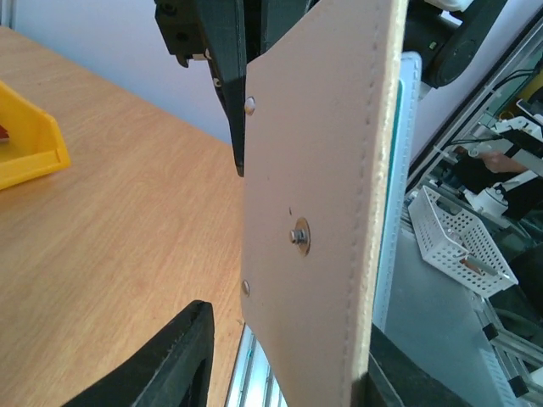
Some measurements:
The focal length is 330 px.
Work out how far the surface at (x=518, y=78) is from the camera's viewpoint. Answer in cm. Approx. 65.1 centimeters
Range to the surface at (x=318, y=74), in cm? Approx. 7.7 centimeters
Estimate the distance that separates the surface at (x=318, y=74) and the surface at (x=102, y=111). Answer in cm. Approx. 68.9 centimeters
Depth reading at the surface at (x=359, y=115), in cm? Approx. 6.3 centimeters
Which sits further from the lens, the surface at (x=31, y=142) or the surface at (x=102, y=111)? The surface at (x=102, y=111)
